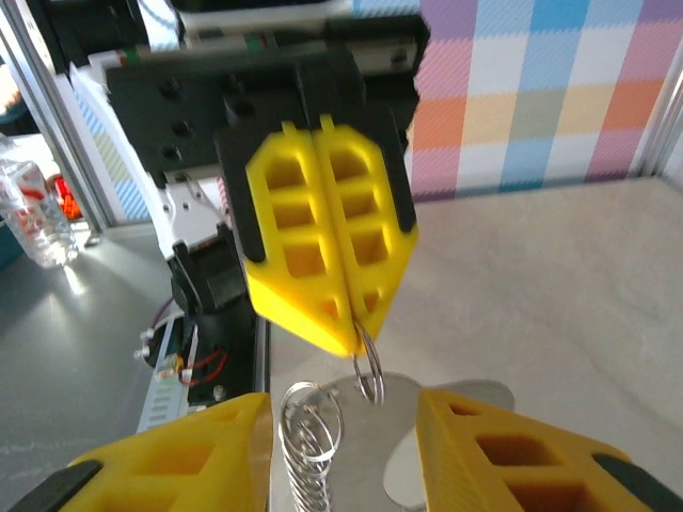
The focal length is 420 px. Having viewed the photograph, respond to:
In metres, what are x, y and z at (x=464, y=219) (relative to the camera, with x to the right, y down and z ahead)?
(0.211, -0.063, 0.690)

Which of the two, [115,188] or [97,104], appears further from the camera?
[115,188]

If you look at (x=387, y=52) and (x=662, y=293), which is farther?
(x=662, y=293)

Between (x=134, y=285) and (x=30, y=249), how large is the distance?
0.575 ft

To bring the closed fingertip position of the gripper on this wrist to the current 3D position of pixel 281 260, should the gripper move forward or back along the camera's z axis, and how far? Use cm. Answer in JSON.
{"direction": "forward", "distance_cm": 1.7}

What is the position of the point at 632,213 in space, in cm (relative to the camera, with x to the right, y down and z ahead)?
(48.0, -7.1, 67.4)

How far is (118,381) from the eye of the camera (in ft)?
1.550

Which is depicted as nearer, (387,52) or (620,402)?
(387,52)

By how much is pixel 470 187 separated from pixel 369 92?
693 mm

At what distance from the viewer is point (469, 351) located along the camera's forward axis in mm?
476

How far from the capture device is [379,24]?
13.7 centimetres

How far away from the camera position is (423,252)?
2.060 feet

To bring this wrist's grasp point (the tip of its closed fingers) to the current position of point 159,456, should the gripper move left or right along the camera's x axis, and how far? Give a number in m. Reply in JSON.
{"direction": "left", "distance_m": 0.032}

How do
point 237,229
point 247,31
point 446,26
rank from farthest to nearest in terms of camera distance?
point 446,26 > point 247,31 > point 237,229

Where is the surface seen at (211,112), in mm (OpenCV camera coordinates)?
(-37, -44, 126)

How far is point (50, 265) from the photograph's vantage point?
644 mm

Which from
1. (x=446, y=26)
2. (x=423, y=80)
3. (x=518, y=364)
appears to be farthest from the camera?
(x=423, y=80)

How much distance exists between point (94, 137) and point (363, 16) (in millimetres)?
664

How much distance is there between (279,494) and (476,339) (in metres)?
0.271

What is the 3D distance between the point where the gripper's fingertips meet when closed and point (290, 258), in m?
0.043

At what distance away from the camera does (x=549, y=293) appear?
540mm

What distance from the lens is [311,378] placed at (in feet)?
1.514

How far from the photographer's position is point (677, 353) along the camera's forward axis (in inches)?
17.95

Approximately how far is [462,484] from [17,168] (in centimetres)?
69.4

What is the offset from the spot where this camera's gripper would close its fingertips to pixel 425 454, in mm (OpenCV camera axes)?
(17, 6, -6)

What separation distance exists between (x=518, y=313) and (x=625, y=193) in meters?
0.390

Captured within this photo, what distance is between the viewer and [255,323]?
1.662 ft
